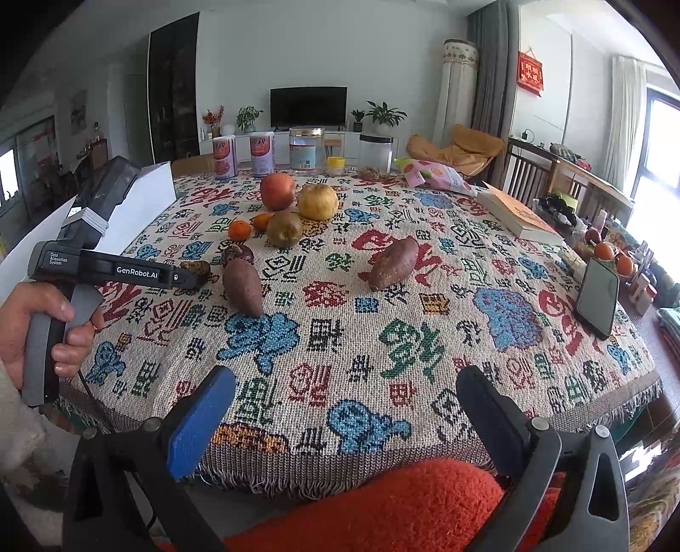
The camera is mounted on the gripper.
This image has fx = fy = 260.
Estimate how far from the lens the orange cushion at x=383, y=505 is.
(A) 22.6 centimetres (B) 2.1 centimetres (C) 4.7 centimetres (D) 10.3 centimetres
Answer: (D)
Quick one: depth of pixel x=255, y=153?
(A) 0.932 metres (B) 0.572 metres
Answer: (B)
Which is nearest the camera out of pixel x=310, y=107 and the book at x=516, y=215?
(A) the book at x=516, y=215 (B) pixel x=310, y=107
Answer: (A)
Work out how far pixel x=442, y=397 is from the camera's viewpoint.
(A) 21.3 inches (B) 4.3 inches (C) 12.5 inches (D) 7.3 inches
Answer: (D)
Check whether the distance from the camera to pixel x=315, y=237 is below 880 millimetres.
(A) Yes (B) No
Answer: (A)
